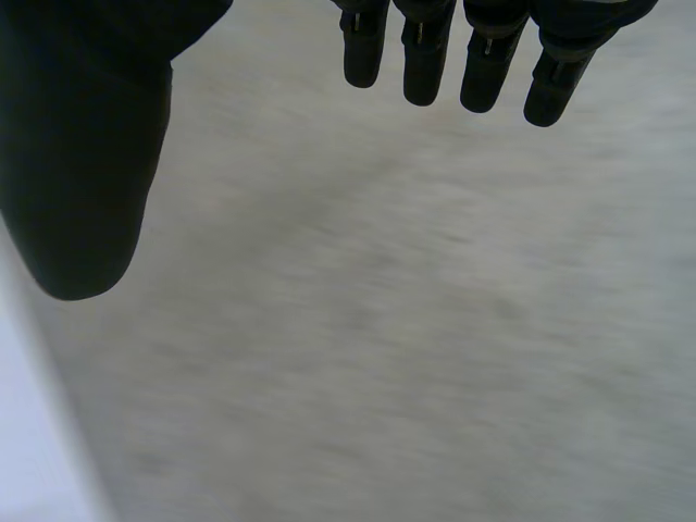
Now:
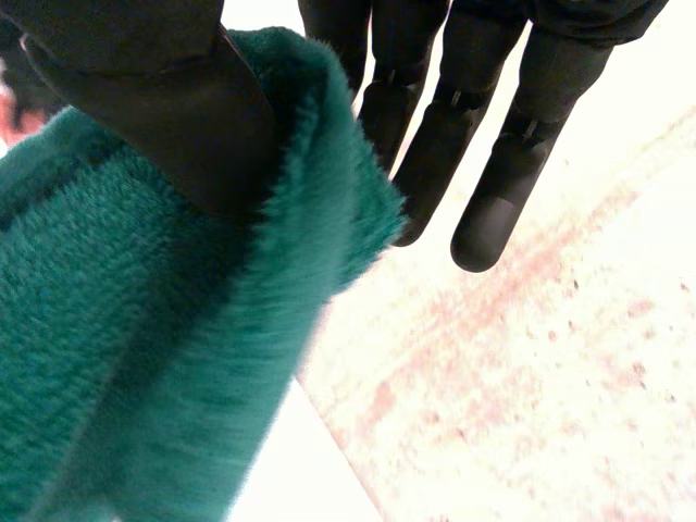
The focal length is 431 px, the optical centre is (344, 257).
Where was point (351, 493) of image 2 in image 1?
[45, 423]
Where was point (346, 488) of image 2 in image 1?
[37, 416]
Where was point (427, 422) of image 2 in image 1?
[159, 353]
